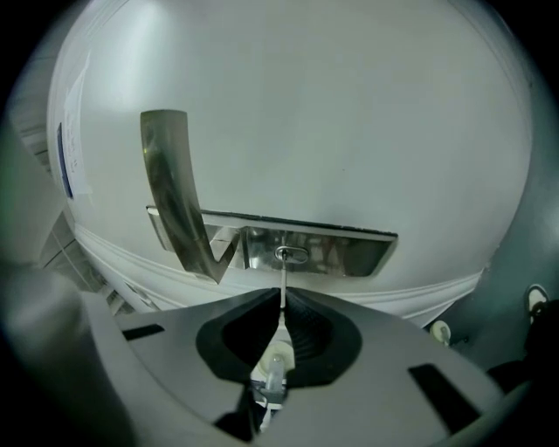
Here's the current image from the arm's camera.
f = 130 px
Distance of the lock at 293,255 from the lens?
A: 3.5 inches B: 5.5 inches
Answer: B
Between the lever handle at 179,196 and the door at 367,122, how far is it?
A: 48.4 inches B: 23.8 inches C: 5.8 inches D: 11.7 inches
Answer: C
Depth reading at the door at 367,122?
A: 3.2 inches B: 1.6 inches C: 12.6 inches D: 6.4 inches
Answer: A
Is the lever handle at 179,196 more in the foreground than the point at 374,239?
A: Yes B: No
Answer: A
